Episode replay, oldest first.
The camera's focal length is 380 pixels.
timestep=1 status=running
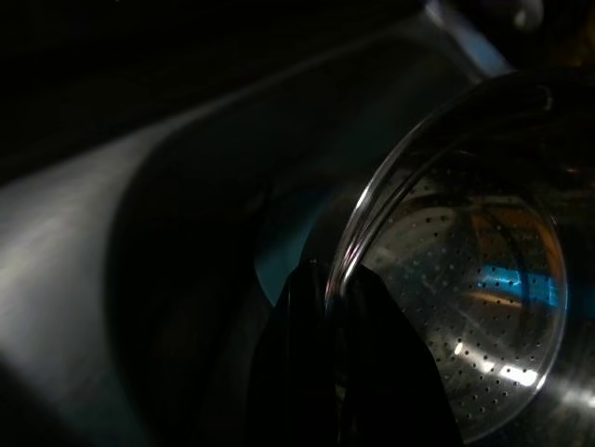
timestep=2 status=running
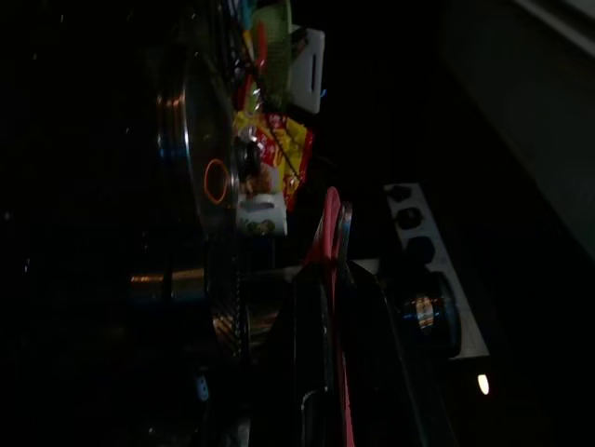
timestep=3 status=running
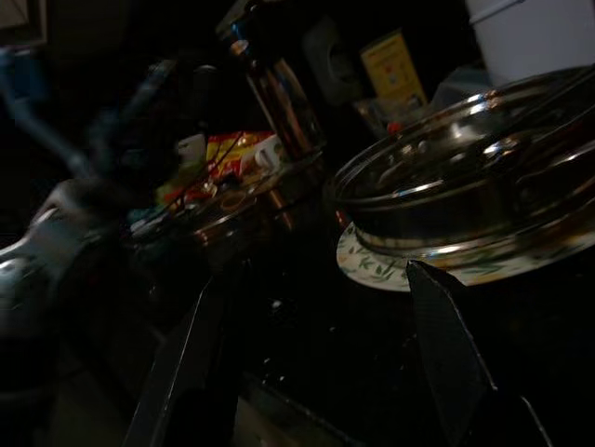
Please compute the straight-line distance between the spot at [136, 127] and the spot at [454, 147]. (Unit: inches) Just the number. 9.3
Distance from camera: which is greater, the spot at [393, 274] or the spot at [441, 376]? spot at [393, 274]
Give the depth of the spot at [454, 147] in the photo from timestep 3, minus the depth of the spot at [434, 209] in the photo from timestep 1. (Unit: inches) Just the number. 4.7
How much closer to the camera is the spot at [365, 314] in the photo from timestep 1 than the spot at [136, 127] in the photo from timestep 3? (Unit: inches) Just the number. 8.0
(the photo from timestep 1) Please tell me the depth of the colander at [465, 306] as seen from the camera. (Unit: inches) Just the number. 6.4
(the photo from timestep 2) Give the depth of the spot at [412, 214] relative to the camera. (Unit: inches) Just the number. 32.6
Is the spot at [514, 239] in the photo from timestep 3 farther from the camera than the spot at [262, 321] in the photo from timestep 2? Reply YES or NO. NO
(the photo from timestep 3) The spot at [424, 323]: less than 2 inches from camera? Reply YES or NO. NO
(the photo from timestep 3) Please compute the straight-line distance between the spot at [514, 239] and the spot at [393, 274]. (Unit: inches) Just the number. 2.4
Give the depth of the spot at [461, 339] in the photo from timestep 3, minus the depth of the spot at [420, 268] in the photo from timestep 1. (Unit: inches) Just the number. -3.2
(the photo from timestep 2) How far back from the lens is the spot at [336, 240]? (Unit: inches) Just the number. 4.4
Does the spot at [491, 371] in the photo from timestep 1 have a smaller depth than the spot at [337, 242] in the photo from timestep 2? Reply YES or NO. NO
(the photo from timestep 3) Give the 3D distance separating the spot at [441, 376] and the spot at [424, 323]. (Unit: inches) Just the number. 0.6
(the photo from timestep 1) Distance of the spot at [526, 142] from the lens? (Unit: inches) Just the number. 5.2
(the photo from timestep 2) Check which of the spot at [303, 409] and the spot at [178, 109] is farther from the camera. spot at [178, 109]
